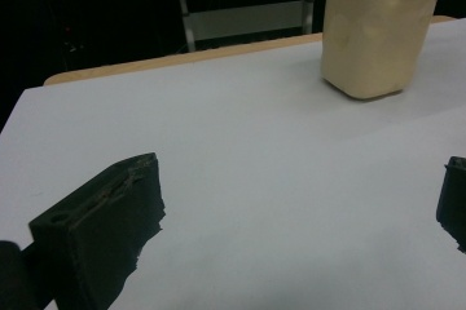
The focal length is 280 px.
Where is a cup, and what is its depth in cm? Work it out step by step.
Location: (374, 44)
Edge pixels: (322, 49), (420, 49)
Size in the image = 420 - 322 = 98 px
Actual size ≈ 9.7 cm
Depth = focal length × actual size / size in the image = 280 × 9.7 / 98 = 27.7 cm
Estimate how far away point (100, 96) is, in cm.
31.7
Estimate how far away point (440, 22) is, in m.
0.523
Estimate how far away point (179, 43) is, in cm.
158.1
